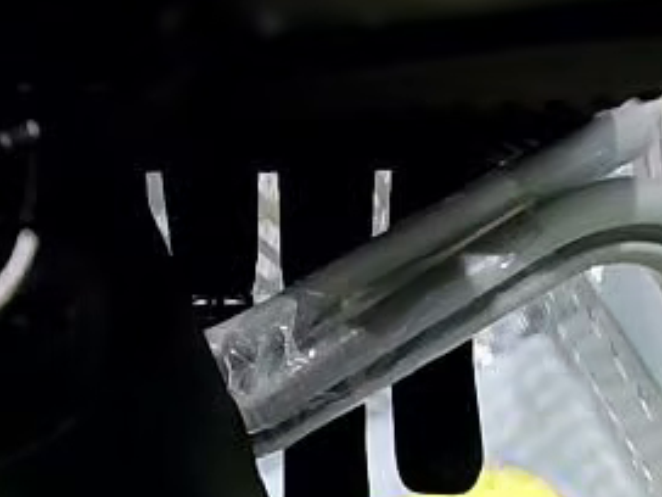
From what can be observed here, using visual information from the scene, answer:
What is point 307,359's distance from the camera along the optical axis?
8.9cm

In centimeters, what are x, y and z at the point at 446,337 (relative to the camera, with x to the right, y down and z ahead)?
(1.5, 1.1, 9.4)

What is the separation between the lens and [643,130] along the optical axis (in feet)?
0.294

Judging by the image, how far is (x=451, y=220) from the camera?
89mm

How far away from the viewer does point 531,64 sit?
64 mm

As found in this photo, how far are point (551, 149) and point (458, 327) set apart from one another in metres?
0.023

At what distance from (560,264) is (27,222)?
63 mm

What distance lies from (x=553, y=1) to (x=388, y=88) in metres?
0.013

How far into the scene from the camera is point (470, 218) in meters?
0.089

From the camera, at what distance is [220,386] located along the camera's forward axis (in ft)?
0.223

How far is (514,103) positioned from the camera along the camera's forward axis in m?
0.070

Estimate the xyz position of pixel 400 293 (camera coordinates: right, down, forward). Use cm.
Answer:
(0.9, 0.6, 9.2)

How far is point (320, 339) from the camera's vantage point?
90 mm

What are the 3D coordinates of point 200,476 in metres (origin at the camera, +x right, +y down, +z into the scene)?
(-0.012, 0.021, 0.064)

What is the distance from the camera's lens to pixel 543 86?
6.8 cm
